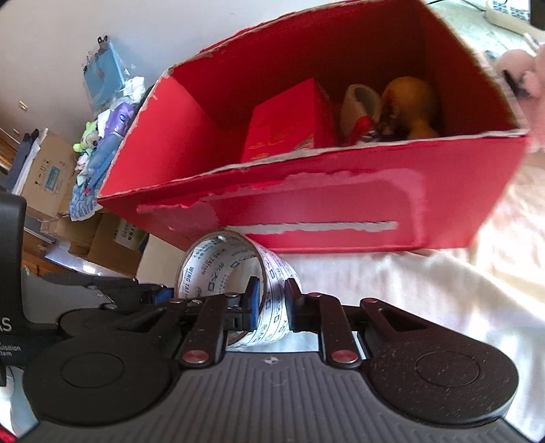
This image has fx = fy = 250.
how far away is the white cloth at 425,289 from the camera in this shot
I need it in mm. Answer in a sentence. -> The camera sees the white cloth at 425,289 at a depth of 165 millimeters.
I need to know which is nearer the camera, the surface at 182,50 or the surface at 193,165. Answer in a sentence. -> Of the surface at 182,50 and the surface at 193,165, the camera is closer to the surface at 193,165.
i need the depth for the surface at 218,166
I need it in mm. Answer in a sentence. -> The estimated depth of the surface at 218,166 from the camera is 330 millimeters.
